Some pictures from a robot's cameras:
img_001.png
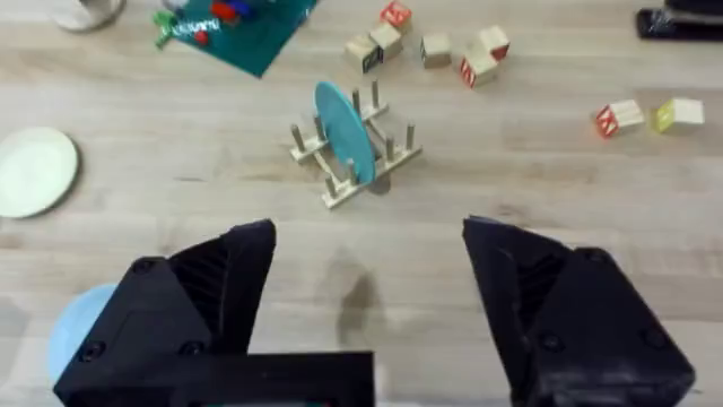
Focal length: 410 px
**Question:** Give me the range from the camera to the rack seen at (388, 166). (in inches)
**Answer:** about 18.3 inches

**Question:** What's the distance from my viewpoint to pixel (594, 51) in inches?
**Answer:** about 20.7 inches

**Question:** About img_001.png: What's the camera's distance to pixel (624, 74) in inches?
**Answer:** about 20.2 inches

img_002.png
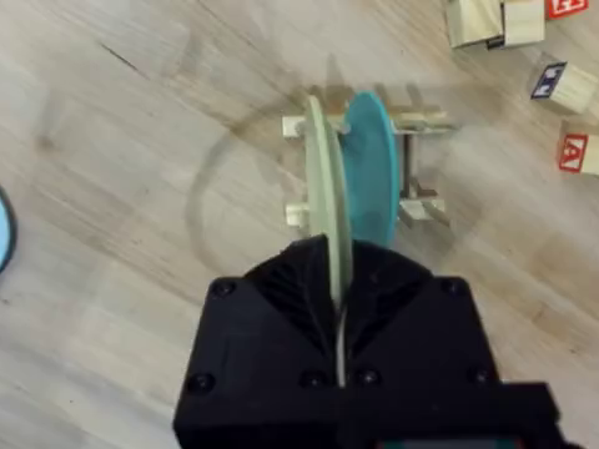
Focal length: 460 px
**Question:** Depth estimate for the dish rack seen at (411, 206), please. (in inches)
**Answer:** about 14.1 inches

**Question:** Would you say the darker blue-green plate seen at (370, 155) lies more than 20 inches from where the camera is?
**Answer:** no

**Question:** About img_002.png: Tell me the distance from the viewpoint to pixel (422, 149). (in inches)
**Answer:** about 14.2 inches

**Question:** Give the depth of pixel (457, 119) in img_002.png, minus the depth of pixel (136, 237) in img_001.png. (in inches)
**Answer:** -4.2 inches

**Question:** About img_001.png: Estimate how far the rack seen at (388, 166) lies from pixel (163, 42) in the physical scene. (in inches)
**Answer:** about 13.9 inches

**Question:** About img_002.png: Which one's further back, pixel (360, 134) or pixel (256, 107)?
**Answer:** pixel (256, 107)

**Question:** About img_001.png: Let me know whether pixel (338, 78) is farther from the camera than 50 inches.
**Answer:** no

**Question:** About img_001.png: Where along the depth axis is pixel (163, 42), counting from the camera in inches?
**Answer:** about 21.6 inches

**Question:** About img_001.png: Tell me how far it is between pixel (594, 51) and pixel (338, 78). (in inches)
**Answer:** about 12.9 inches

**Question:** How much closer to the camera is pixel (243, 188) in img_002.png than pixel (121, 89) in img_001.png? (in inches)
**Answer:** 6.5 inches

